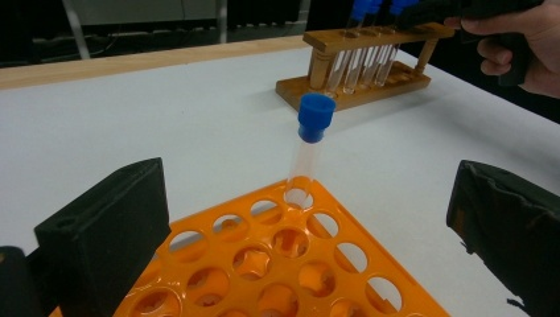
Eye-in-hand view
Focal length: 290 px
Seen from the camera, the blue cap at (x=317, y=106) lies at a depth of 5.1 in.
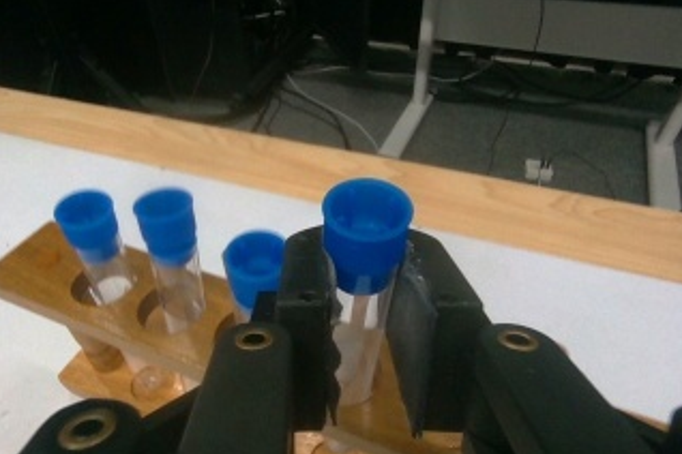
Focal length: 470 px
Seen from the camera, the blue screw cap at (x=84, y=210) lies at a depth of 5.5 in.
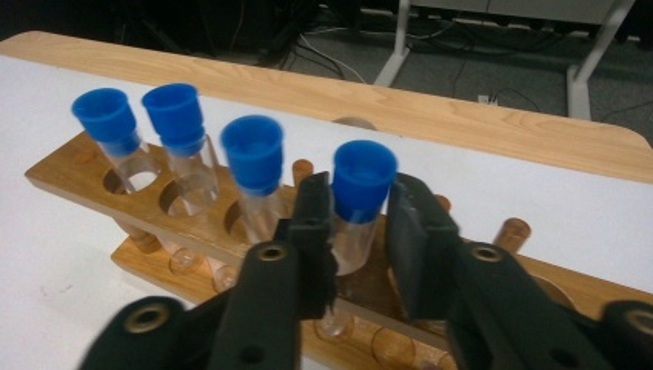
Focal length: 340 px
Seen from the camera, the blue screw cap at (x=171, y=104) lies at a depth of 4.1 in.
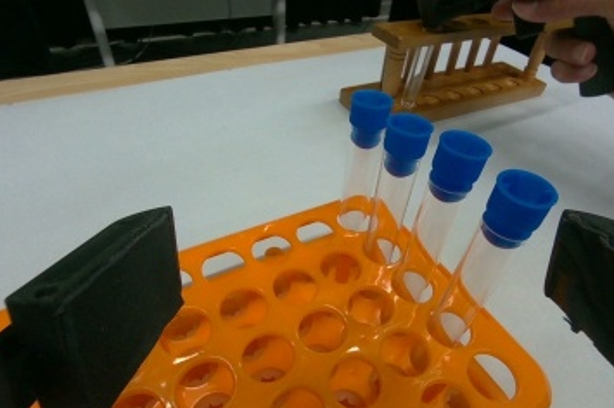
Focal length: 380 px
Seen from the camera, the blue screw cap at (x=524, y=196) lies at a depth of 4.1 in.
